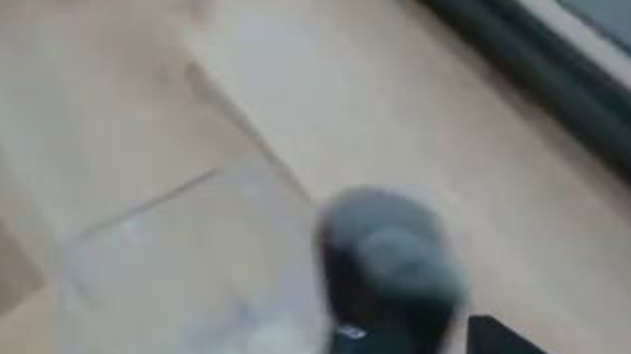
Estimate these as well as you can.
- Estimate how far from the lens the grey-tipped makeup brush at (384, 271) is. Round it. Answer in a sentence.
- The picture puts the grey-tipped makeup brush at (384, 271) at a depth of 11 centimetres.
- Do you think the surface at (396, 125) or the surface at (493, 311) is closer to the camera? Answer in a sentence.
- The surface at (396, 125) and the surface at (493, 311) differ in depth, and the closer of them is the surface at (493, 311).
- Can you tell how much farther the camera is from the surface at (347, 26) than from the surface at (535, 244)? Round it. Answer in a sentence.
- Measured from the camera, the surface at (347, 26) sits behind the surface at (535, 244) by 7 centimetres.
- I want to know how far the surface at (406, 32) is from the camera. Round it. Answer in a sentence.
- The surface at (406, 32) is at a depth of 29 centimetres.
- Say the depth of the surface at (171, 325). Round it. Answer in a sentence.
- Seen from the camera, the surface at (171, 325) lies at a depth of 23 centimetres.
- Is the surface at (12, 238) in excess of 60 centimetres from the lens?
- no
